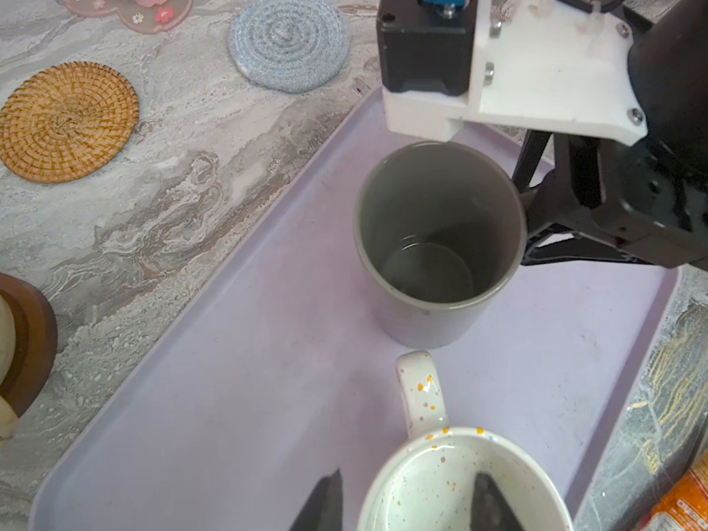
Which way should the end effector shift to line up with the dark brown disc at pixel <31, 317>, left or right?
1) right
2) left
2
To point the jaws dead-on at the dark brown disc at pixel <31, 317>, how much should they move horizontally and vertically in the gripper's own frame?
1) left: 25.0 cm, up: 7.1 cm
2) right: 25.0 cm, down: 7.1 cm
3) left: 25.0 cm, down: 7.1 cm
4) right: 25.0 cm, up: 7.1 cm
3
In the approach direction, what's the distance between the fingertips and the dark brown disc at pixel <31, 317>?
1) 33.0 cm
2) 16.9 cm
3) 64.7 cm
2
